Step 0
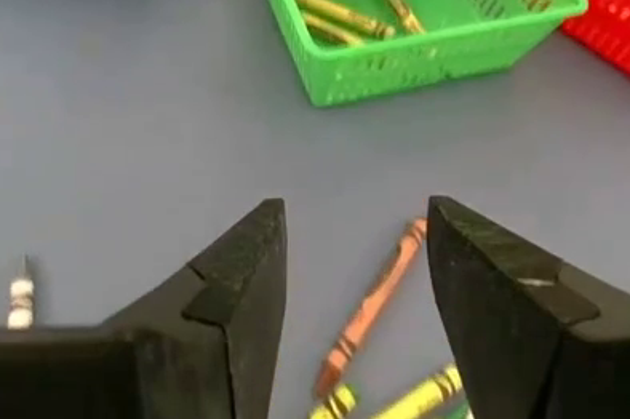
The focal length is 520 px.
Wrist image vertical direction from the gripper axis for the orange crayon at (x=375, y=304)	down
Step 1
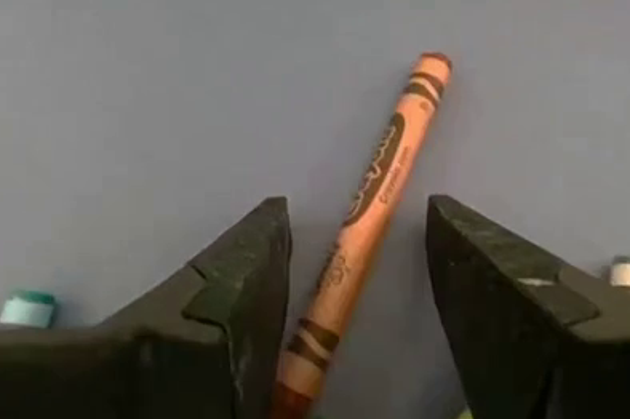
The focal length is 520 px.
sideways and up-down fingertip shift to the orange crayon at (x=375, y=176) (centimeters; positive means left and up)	[-0.4, 1.1]
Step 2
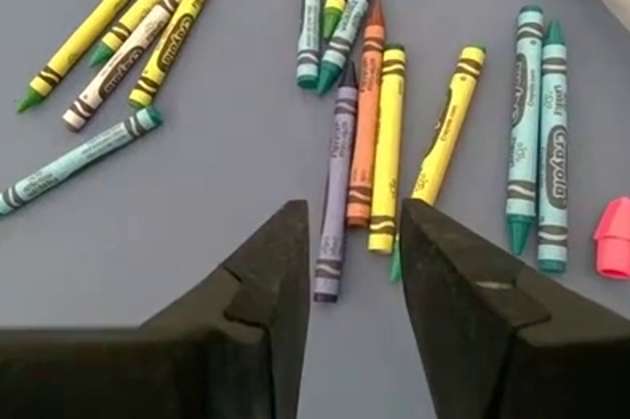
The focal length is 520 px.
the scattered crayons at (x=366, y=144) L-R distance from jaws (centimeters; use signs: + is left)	-1.1
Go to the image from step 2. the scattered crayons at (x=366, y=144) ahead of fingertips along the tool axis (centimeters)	8.3
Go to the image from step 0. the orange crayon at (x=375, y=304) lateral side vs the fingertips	right
